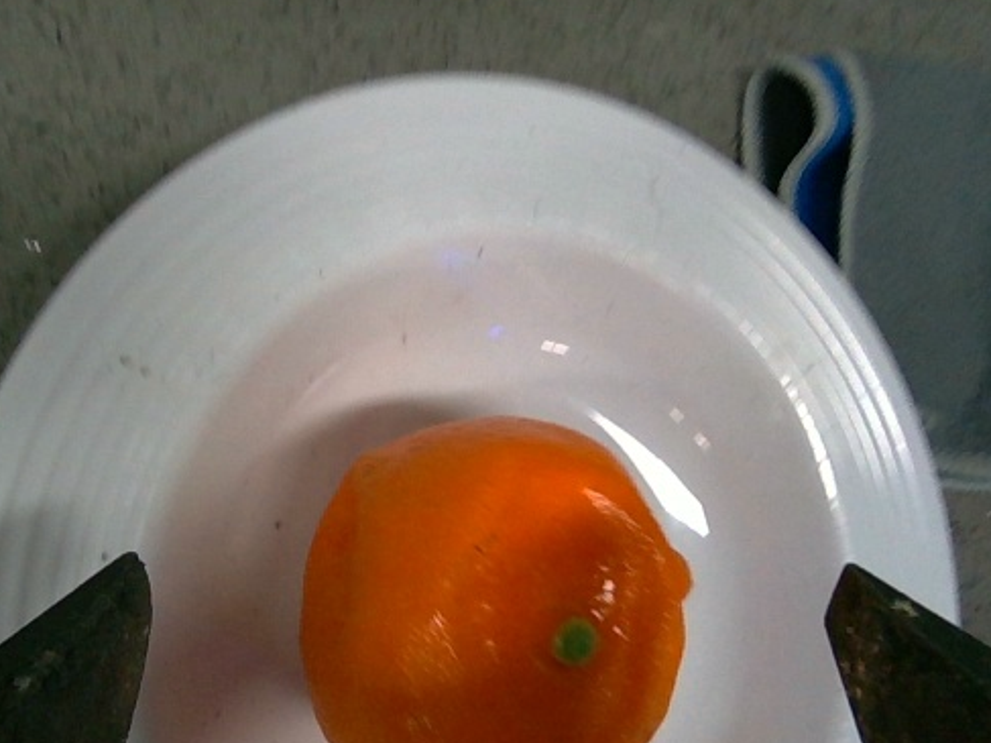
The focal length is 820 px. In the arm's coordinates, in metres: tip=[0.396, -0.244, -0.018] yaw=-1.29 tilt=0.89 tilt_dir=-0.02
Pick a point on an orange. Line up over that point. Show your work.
Orange: at (497, 583)
Spot straight below the gripper: (422, 624)
Offset right in the picture ≈ 0.011 m
Offset up in the picture ≈ 0.006 m
Picture right, in the arm's axes = (cos(yaw), sin(yaw)) = (cos(-1.29), sin(-1.29)) = (0.277, -0.961)
Picture up, in the arm's axes = (-sin(yaw), cos(yaw)) = (0.961, 0.277)
Move = offset right × picture right + offset up × picture up = 0.011 × (0.277, -0.961) + 0.006 × (0.961, 0.277) = (0.009, -0.009) m
Goal = tip + move = (0.396, -0.244) + (0.009, -0.009) = (0.405, -0.253) m
Length of the move = √(0.009² + (-0.009)²) = 0.013 m
Lined up before moving (within 0.02 m)? 0.013 < 0.02, so yes
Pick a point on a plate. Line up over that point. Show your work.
Plate: at (405, 255)
Spot straight below the gripper: (422, 624)
Offset right in the picture ≈ 0.005 m, after correcting for the viewing angle (in raw pixels, the point is left of the landing spot)
Offset up in the picture ≈ 0.076 m
Picture right, in the arm's axes = (cos(yaw), sin(yaw)) = (cos(-1.29), sin(-1.29)) = (0.277, -0.961)
Picture up, in the arm's axes = (-sin(yaw), cos(yaw)) = (0.961, 0.277)
Move = offset right × picture right + offset up × picture up = 0.005 × (0.277, -0.961) + 0.076 × (0.961, 0.277) = (0.074, 0.016) m
Goal = tip + move = (0.396, -0.244) + (0.074, 0.016) = (0.470, -0.228) m
Length of the move = √(0.074² + 0.016²) = 0.076 m
Lined up before moving (within 0.02 m)? 0.076 ≥ 0.02, so no
